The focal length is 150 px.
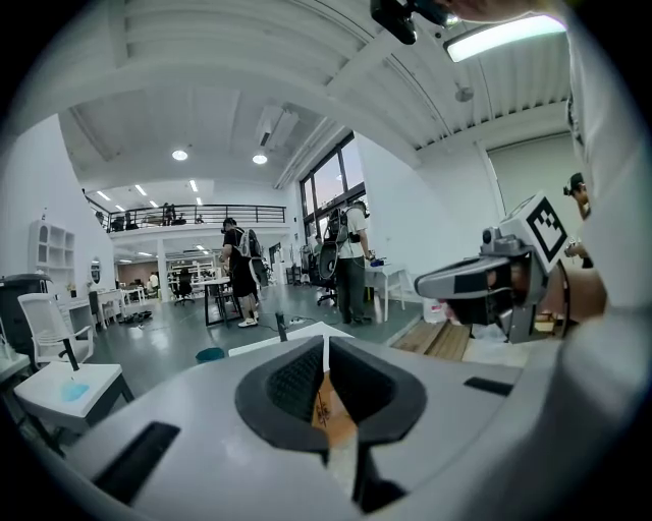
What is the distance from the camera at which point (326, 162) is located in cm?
499.5

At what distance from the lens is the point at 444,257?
7.207ft

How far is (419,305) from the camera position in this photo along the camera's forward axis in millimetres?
2361

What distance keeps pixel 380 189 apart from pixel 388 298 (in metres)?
2.340

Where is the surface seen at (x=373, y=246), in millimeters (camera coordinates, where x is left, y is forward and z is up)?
(-1131, 3522, 318)

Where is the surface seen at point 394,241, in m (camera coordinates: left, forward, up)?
(-1.409, 2.958, 0.378)

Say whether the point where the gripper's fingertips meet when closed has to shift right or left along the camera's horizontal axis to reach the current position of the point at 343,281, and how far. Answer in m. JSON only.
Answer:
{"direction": "right", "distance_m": 0.255}

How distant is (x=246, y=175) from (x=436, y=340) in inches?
319.67

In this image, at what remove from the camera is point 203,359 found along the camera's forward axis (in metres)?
0.924

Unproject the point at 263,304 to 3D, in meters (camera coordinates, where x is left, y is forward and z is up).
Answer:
(1.511, 3.540, -1.092)

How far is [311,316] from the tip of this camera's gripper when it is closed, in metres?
2.591

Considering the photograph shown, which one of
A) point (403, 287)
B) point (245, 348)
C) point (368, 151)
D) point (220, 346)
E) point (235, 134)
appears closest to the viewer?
point (245, 348)

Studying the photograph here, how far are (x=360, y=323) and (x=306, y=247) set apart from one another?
4.265m

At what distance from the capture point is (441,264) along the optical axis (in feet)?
7.373

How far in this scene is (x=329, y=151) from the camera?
4.717 m

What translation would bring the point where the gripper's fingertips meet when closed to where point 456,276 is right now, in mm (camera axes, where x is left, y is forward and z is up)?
(-125, 18, 37)

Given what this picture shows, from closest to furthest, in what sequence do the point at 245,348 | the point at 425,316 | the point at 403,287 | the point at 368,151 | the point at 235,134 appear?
the point at 245,348 < the point at 425,316 < the point at 403,287 < the point at 368,151 < the point at 235,134

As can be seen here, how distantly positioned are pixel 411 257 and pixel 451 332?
1494 mm

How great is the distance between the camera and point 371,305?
2780 millimetres

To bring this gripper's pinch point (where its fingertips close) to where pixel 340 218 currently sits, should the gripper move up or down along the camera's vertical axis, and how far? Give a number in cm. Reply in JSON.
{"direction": "up", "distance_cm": 62.0}

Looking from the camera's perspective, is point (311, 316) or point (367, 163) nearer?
point (311, 316)

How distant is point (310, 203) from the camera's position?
19.887 ft

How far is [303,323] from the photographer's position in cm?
229.5

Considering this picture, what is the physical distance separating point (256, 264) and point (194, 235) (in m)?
4.956

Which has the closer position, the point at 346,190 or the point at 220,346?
the point at 220,346

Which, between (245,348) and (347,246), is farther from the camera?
(347,246)

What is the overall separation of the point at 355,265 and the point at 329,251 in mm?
401
